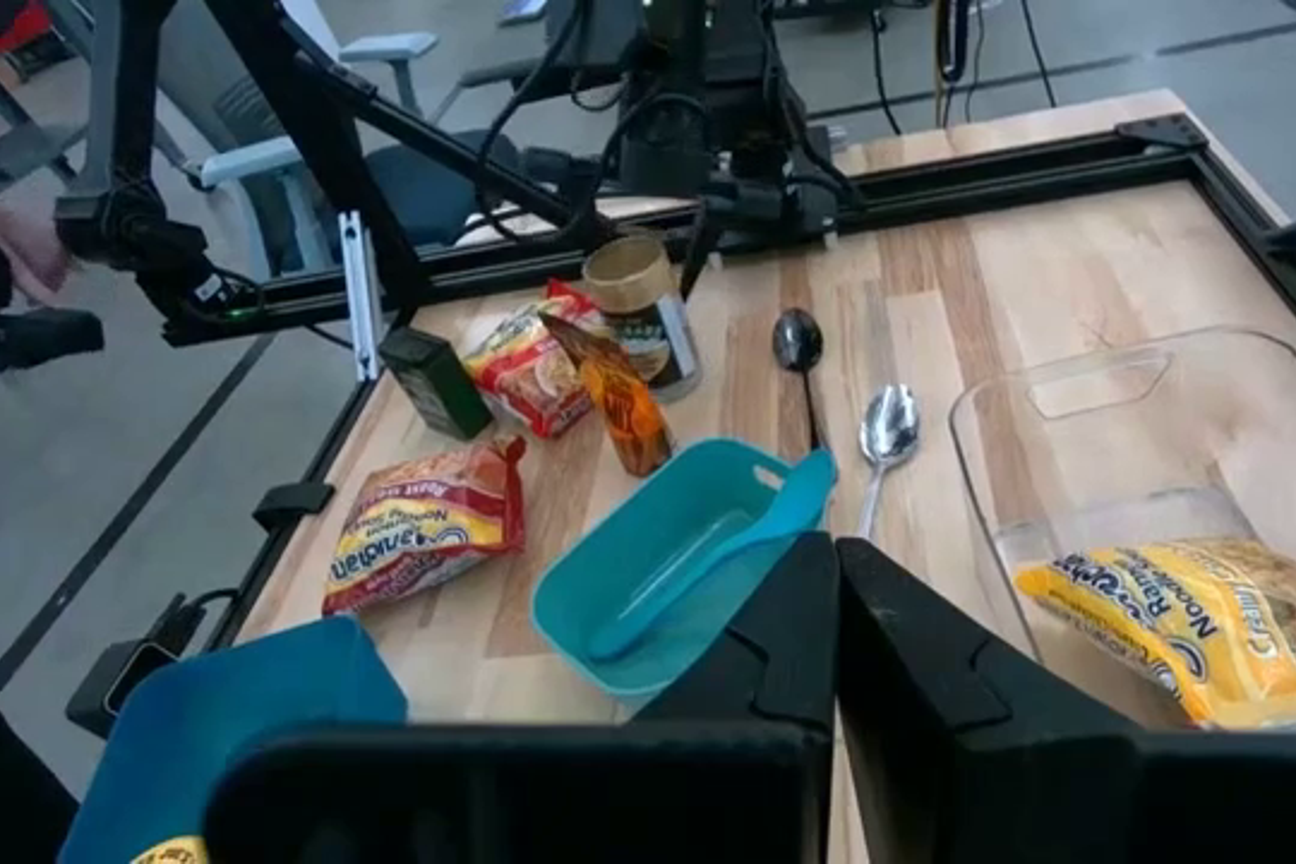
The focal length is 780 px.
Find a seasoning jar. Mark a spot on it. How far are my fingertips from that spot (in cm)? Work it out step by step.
Where the fingertips would meet: at (838, 566), depth ≈ 10.9 cm
Seasoning jar: at (627, 272), depth ≈ 56.6 cm
Forward = object depth - fingertip depth = 56.6 - 10.9 = 45.7 cm
Right of the fingertips ≈ -10.9 cm
Down from the fingertips ≈ -13.6 cm
Distance = √(forward² + right² + down²) = √(45.7² + (-10.9)² + (-13.6)²) = 48.9 cm
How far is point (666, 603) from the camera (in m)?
0.439
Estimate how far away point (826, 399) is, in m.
0.562
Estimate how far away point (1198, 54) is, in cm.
268.9
